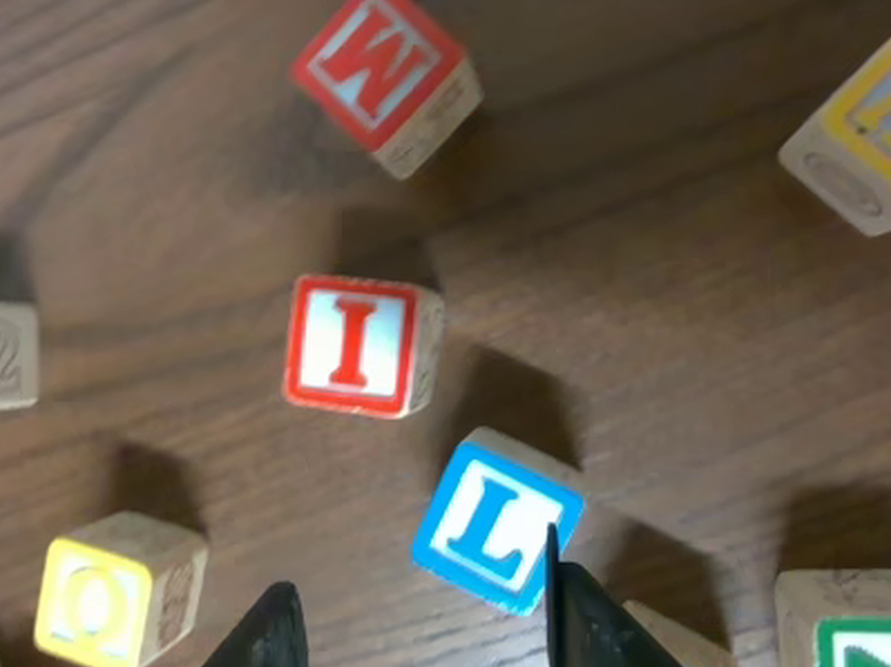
**Question:** Estimate how far the blue block seen at <499, 500> lies from the yellow block seen at <92, 610> in the physical scene.
**Answer:** 0.107 m

**Question:** For my lab report, what is the width of the blue block seen at <499, 500>?
**Answer:** 0.026 m

**Question:** Which one's further back, the blue block seen at <499, 500> or the yellow block seen at <92, 610>?
**Answer:** The yellow block

